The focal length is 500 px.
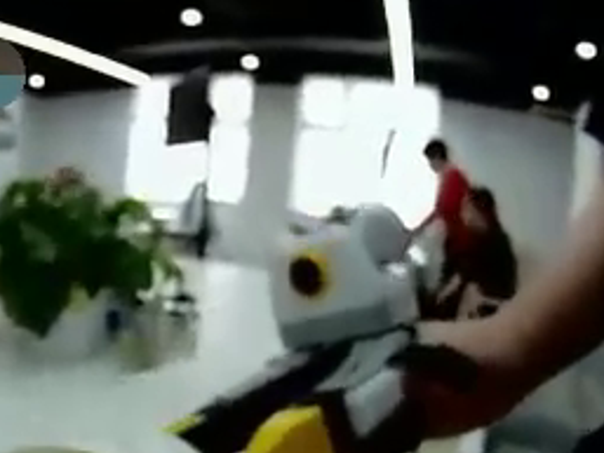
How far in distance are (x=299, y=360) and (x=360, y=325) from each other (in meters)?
0.042

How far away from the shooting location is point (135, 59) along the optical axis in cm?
534.9

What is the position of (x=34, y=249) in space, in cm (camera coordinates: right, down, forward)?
(-40.4, 2.4, 68.3)

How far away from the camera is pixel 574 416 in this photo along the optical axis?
1.175 m

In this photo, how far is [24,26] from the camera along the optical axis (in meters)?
3.865

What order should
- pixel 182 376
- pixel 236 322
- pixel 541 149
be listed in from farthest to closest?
pixel 541 149 → pixel 236 322 → pixel 182 376

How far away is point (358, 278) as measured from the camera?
0.277m

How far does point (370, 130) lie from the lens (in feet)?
17.160

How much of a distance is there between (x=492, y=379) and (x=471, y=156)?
5036 millimetres

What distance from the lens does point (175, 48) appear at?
5.048 meters

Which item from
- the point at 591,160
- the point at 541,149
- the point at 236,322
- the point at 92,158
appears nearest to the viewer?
the point at 236,322

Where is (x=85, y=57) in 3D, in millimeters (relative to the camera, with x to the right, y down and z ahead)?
(-2187, -1915, 4809)

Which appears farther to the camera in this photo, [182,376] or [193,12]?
[193,12]

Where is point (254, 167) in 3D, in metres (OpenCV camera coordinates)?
(-0.497, -0.647, 5.463)

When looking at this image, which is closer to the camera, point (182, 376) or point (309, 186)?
point (182, 376)

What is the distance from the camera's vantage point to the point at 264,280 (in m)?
1.806

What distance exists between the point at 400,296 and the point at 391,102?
203.55 inches

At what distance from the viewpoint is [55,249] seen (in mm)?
701

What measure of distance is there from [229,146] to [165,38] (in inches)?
55.31

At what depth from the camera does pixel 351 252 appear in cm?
28.1

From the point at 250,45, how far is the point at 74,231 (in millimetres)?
4543

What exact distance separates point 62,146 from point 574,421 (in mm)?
5712

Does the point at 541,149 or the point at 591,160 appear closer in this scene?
the point at 591,160
